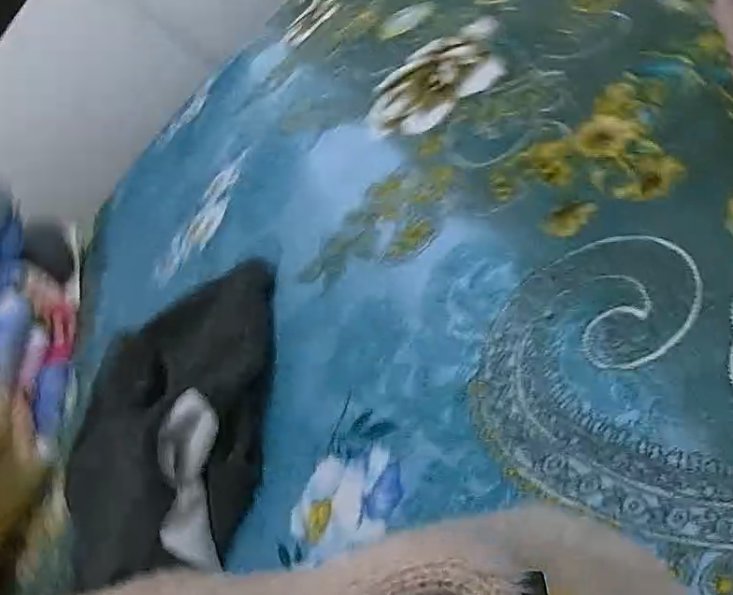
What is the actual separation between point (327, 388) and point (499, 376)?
0.149 metres

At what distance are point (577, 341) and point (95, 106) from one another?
1.611 metres

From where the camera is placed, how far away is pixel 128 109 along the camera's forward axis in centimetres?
151.1

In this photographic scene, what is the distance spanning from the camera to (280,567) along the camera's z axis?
368 millimetres

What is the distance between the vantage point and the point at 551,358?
0.290m

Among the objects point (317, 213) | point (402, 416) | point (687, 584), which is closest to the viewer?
point (687, 584)

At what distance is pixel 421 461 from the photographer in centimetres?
32.0

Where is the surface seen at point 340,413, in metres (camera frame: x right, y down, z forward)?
(-0.018, 0.080, 0.391)

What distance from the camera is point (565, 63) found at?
0.408 meters

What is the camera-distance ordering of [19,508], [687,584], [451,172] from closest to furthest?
[687,584], [451,172], [19,508]

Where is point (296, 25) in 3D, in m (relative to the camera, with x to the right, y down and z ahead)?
(-0.151, -0.521, 0.998)

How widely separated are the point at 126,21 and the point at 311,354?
1.409m

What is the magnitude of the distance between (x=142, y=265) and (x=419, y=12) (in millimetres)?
562

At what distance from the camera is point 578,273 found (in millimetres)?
304

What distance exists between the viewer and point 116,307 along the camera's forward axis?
0.908 metres

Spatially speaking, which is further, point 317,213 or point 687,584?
point 317,213

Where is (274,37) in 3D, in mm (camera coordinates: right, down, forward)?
(-202, -528, 1060)

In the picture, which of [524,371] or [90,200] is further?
[90,200]

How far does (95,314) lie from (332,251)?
70.1cm

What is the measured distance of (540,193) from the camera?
356 mm

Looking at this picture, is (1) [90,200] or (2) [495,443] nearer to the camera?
(2) [495,443]

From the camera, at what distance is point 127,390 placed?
546mm

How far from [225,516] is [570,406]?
28.7 cm
